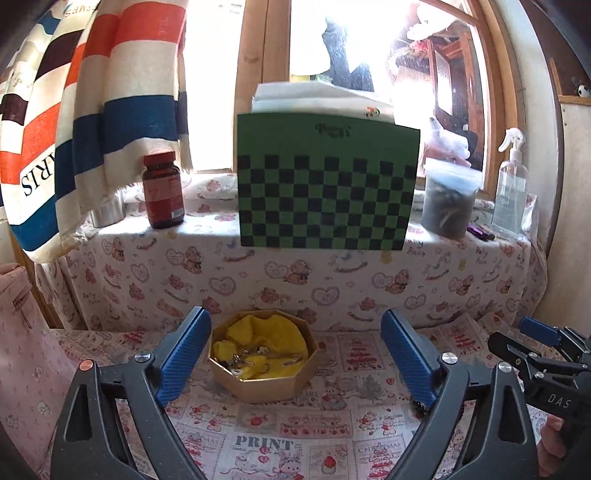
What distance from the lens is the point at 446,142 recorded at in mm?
377

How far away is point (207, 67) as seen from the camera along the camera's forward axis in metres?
0.318

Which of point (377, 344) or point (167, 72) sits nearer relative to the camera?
point (167, 72)

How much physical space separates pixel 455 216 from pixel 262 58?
40.9cm

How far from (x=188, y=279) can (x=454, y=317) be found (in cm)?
42.2

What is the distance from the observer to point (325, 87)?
0.200m

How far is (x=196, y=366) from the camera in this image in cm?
23.8

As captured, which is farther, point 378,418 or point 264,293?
point 264,293

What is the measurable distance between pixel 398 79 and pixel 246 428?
0.902m

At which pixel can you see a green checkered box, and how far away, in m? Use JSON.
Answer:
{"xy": [327, 185], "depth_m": 0.201}

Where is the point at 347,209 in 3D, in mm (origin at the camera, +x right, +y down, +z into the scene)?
(51, -36, 211)

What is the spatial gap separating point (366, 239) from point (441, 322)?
0.237m

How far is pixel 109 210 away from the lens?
28.7cm

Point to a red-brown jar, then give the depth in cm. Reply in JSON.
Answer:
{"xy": [163, 190], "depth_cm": 25.3}

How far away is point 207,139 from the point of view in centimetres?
36.9

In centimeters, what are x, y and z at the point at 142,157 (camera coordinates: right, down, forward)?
(-20.1, -11.8, 23.5)

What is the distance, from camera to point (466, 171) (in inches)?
9.17

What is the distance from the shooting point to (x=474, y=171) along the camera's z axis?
232 millimetres

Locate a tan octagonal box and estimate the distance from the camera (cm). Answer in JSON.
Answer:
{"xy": [275, 384], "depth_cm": 18.7}

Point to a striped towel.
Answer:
(92, 111)

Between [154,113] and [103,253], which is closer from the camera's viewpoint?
[154,113]
